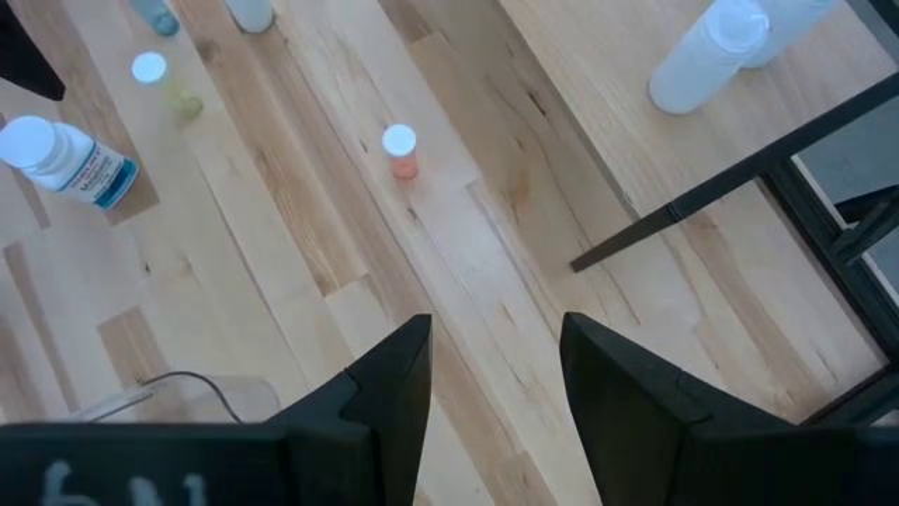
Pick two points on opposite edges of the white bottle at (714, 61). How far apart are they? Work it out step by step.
True size ≈ 3.2 cm
Edges: (686, 35), (731, 77)
Apparent size = √((731 − 686)² + (77 − 35)²) = 62 px
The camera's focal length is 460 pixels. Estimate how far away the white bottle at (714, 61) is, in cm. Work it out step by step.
Depth = focal length × true size / apparent size = 460 × 3.2 / 62 = 23.7 cm
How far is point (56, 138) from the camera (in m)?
0.324
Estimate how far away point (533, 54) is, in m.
0.276
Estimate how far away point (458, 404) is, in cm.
38.0
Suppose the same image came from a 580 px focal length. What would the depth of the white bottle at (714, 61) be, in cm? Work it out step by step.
Depth = focal length × true size / apparent size = 580 × 3.2 / 62 = 29.9 cm
